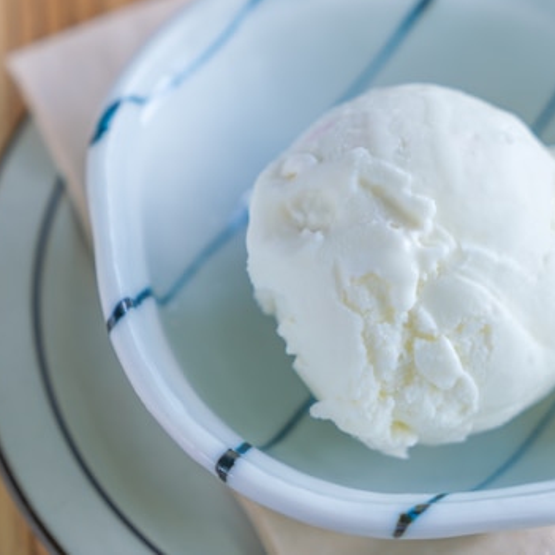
camera to the scoop of ice cream distance pls
Answer in cm.
Answer:
approx. 23.1 cm
